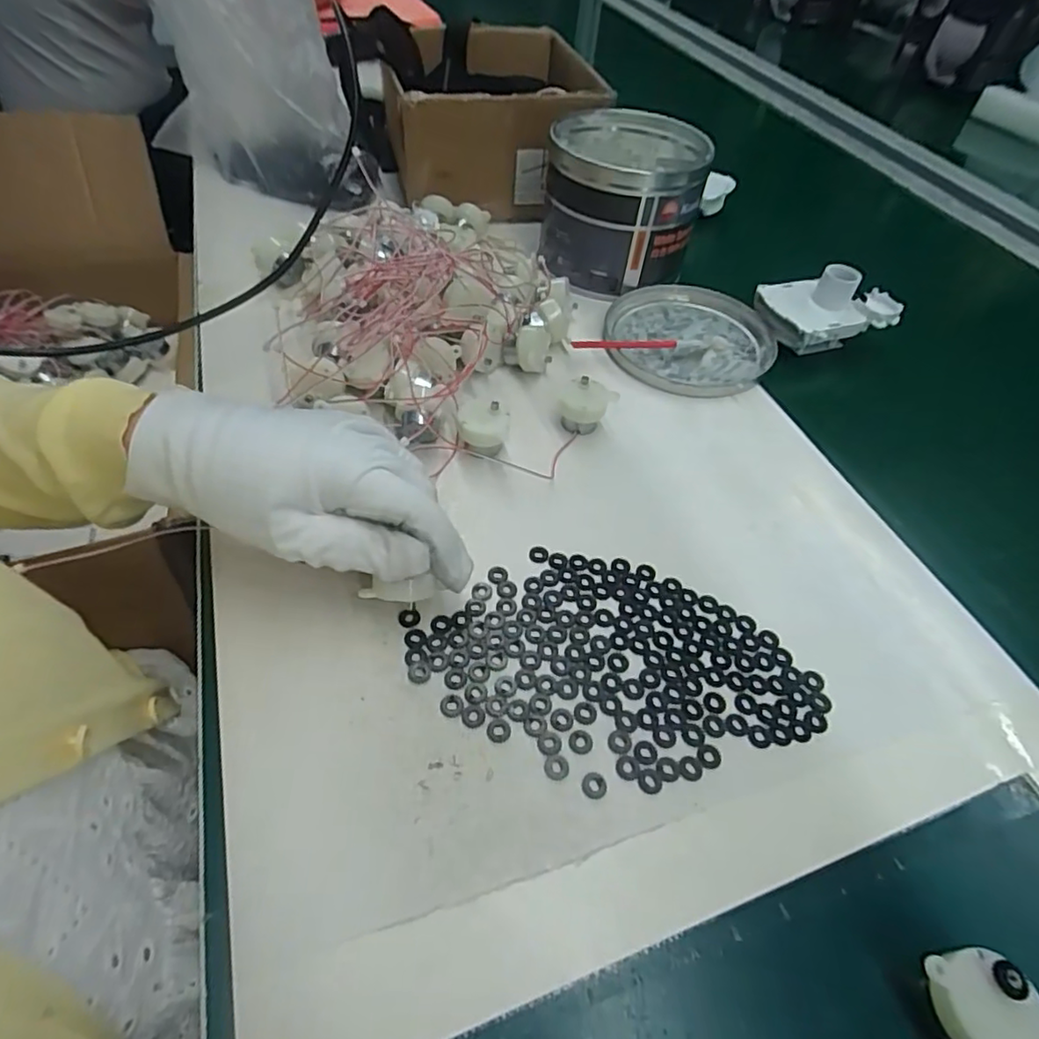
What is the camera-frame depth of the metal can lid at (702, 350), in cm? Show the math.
Edges: (604, 316), (776, 359)
Real span across the line of sight ≈ 14.0 cm
Span in the image = √((776 - 604)² + (359 - 316)²) = 177 px
Focal length ≈ 600 px
Depth = focal length × real span / span in the image = 600 × 14.0 / 177 = 47.5 cm
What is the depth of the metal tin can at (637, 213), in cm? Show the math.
Edges: (617, 108), (617, 296)
Real span across the line of sight ≈ 16.0 cm
Span in the image = 296 - 108 = 188 px
Depth = focal length × real span / span in the image = 600 × 16.0 / 188 = 51.1 cm
